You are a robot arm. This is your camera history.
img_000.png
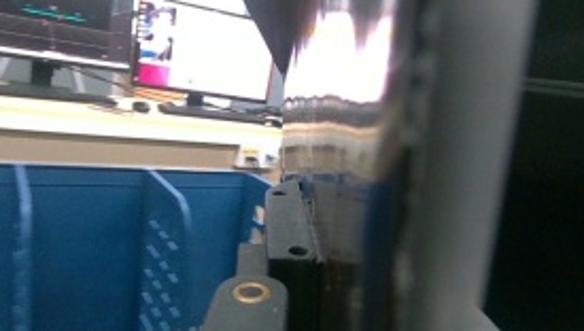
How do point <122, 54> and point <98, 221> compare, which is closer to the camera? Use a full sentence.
Between point <122, 54> and point <98, 221>, the one more in the foreground is point <98, 221>.
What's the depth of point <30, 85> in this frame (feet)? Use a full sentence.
The scene depth at point <30, 85> is 5.3 ft.
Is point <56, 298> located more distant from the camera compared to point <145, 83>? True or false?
False.
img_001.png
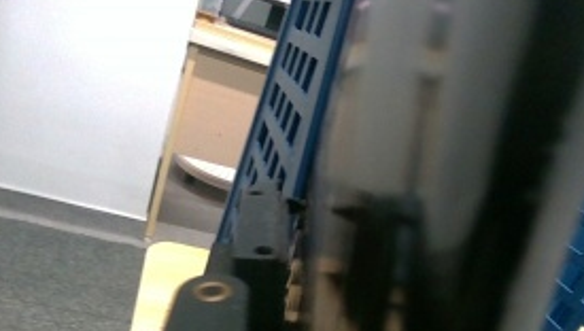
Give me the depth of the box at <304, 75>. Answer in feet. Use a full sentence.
Looking through the camera, the box at <304, 75> is about 0.6 ft away.
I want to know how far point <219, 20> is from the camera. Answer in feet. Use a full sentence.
Point <219, 20> lies at roughly 4.9 ft from the camera.
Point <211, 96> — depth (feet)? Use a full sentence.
The distance from the camera to point <211, 96> is 4.7 ft.
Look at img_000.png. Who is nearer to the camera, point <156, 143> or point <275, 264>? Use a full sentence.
Between point <156, 143> and point <275, 264>, the lens is nearest to point <275, 264>.
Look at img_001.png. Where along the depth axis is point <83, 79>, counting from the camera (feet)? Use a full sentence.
The camera sees point <83, 79> at a depth of 4.3 ft.
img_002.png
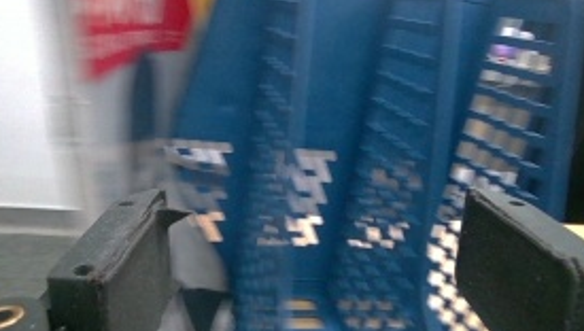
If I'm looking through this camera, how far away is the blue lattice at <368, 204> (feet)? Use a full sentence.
The scene depth at the blue lattice at <368, 204> is 1.1 ft.
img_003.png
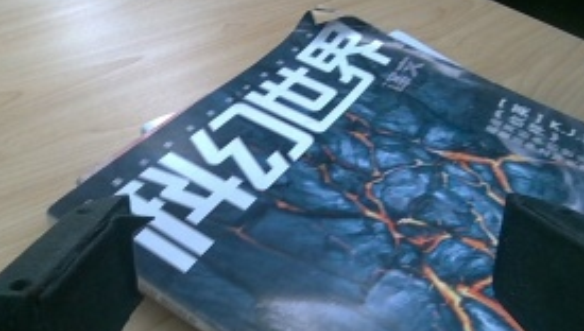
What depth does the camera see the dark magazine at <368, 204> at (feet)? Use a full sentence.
As far as I can tell, the dark magazine at <368, 204> is 0.5 ft from the camera.
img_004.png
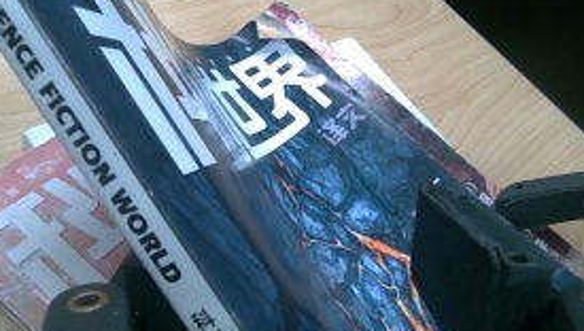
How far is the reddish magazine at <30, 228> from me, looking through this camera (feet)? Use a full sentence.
Measured from the camera, the reddish magazine at <30, 228> is 0.4 ft away.
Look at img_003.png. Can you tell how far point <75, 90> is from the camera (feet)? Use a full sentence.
Relative to the camera, point <75, 90> sits at a depth of 0.8 ft.
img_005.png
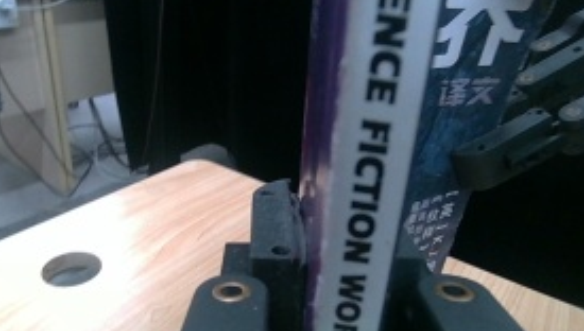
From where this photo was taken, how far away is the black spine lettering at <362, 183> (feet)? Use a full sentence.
The black spine lettering at <362, 183> is at a depth of 0.2 ft.
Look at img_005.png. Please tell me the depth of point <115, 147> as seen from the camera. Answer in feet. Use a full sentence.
The range from the camera to point <115, 147> is 6.1 ft.
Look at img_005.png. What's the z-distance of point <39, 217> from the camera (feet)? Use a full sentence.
In camera coordinates, point <39, 217> has a depth of 4.7 ft.
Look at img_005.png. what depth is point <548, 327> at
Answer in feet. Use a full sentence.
Looking through the camera, point <548, 327> is about 1.3 ft away.
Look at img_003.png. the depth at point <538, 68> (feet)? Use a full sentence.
The depth of point <538, 68> is 1.1 ft.
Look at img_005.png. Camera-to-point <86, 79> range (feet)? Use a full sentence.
From where the picture was taken, point <86, 79> is about 5.0 ft away.
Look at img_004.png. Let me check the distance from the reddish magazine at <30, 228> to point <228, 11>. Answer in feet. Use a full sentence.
In the real scene, the reddish magazine at <30, 228> and point <228, 11> are separated by 0.6 ft, point to point.
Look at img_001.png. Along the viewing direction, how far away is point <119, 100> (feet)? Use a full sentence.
Looking through the camera, point <119, 100> is about 4.4 ft away.
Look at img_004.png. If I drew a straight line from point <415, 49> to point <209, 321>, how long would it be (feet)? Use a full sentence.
The straight-line distance between point <415, 49> and point <209, 321> is 1.0 ft.
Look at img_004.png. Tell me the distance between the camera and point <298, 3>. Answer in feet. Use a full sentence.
From where the picture was taken, point <298, 3> is about 1.0 ft away.
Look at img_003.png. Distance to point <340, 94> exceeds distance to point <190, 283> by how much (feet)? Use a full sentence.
The depth gap between point <190, 283> and the farther point <340, 94> is 0.3 ft.
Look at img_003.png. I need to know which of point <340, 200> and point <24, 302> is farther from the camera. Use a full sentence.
Comparing point <24, 302> and point <340, 200>, the more distant object is point <340, 200>.
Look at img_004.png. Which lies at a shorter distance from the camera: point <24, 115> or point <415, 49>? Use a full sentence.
In the depth comparison of point <24, 115> and point <415, 49>, the closer one is point <24, 115>.
